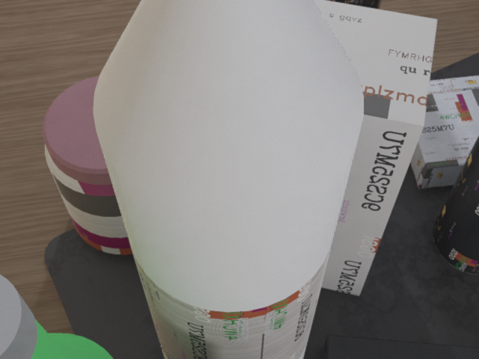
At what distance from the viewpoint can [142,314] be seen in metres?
0.422

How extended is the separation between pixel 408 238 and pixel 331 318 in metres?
0.079

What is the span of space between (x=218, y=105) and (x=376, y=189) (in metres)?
0.165

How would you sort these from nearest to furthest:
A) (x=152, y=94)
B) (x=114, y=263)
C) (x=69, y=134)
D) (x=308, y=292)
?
(x=152, y=94) < (x=308, y=292) < (x=69, y=134) < (x=114, y=263)

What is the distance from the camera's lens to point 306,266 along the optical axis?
0.819 ft

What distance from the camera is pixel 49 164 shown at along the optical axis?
0.387 m

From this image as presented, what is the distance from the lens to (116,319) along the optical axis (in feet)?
1.379

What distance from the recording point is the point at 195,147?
0.608 ft

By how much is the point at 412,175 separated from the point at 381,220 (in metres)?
0.144

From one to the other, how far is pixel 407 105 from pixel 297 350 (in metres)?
0.140

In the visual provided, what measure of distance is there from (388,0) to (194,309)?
1.330 ft

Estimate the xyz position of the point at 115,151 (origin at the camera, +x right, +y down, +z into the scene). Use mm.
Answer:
(-37, -8, 202)

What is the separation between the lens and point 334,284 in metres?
0.423

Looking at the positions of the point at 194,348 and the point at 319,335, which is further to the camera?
the point at 319,335

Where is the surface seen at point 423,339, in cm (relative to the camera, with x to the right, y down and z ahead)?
(11.4, 9.9, 41.3)

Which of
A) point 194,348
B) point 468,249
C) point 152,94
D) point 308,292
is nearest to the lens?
point 152,94

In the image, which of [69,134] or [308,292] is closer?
[308,292]

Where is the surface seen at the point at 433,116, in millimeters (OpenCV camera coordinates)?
(138, -45, 474)

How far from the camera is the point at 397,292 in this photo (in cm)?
43.0

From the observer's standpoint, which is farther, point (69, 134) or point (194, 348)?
point (69, 134)

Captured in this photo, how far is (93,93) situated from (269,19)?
0.788ft

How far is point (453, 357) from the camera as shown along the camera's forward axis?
0.387 m

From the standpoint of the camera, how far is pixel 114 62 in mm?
202
